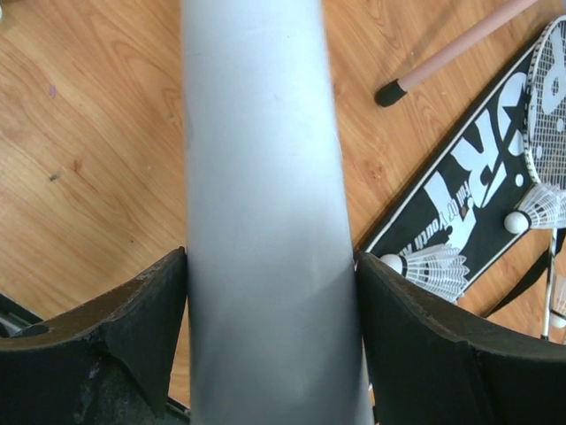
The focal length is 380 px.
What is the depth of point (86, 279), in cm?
25.6
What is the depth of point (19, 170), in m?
0.231
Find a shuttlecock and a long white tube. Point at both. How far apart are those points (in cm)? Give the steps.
Shuttlecock: pixel (546, 212), depth ≈ 47.6 cm
Long white tube: pixel (275, 331), depth ≈ 12.1 cm
Offset in the image plane ≈ 34.3 cm
Depth offset = 47.6 - 12.1 = 35.5 cm
Distance = sqrt(offset in the image plane^2 + depth offset^2) = sqrt(34.3^2 + 35.5^2) = 49.4 cm
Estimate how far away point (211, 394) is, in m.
0.125
